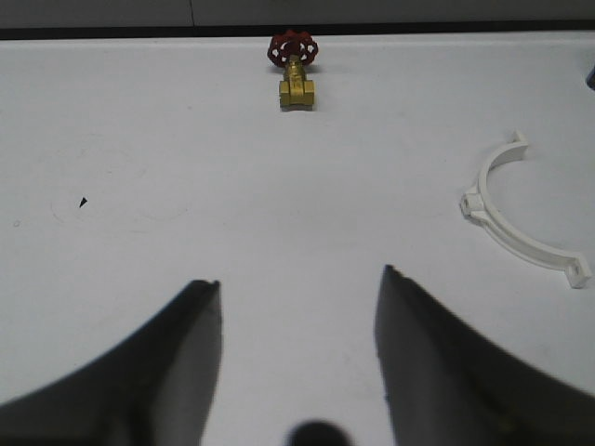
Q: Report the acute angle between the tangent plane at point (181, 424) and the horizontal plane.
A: 85 degrees
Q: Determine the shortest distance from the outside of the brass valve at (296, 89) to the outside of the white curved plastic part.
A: 16.8 cm
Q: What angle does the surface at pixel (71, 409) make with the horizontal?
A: 50 degrees
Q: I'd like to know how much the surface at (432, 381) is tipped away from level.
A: 83 degrees
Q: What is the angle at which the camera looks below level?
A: 56 degrees
